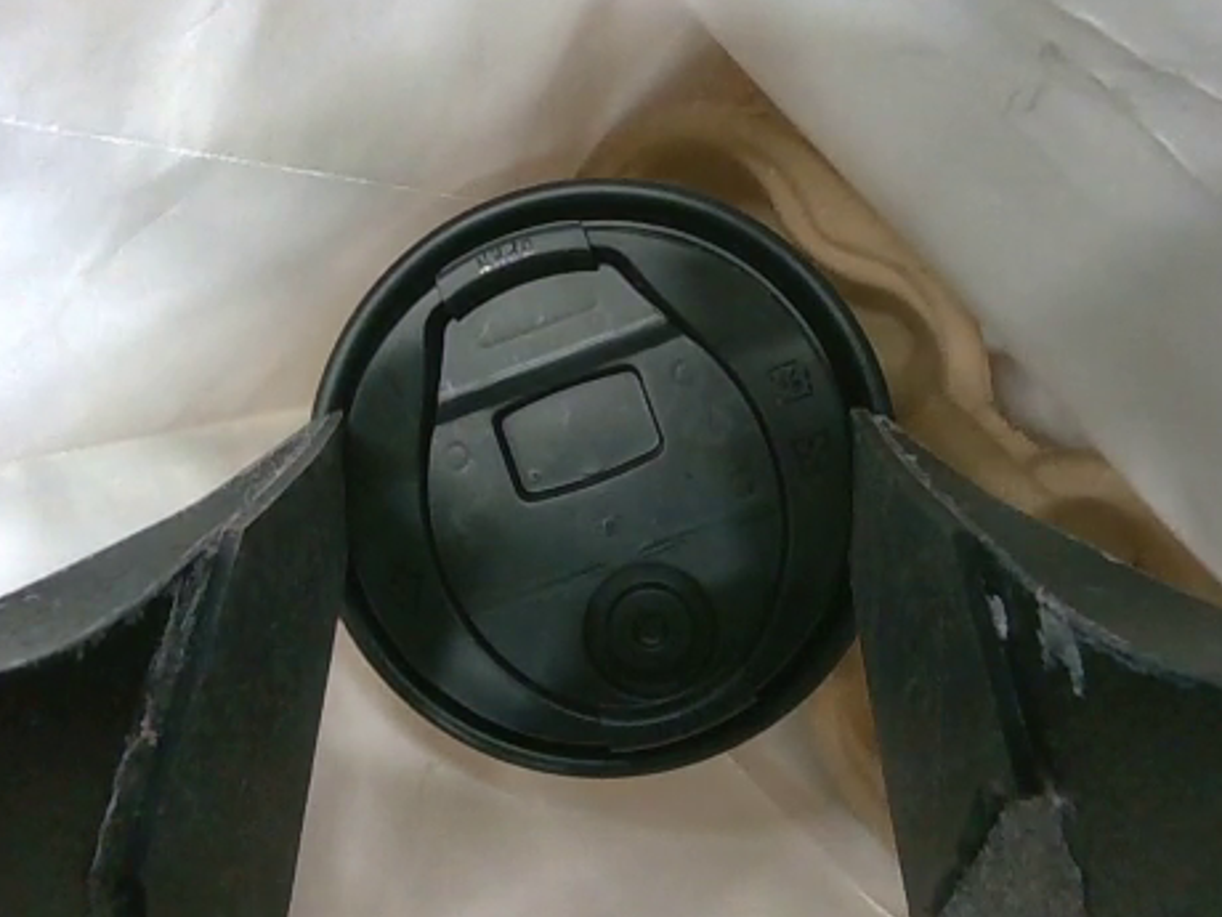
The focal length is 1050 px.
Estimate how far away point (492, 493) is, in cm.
13.8
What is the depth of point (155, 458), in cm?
18.0
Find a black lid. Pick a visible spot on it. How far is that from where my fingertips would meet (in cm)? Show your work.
Where the fingertips would meet: at (604, 440), depth ≈ 14.9 cm
Black lid: at (596, 386), depth ≈ 14.0 cm
Ahead = object depth - fingertip depth = 14.0 - 14.9 = -0.9 cm
Right of the fingertips ≈ -0.1 cm
Down from the fingertips ≈ -0.8 cm
Distance = sqrt(ahead^2 + right^2 + down^2) = sqrt((-0.9)^2 + (-0.1)^2 + (-0.8)^2) = 1.2 cm
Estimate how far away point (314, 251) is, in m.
0.18
